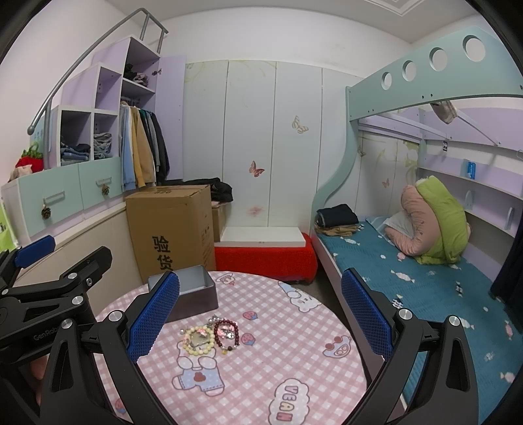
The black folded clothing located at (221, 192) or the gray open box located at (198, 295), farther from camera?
the black folded clothing

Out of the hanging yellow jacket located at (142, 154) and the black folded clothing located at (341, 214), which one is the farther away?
the black folded clothing

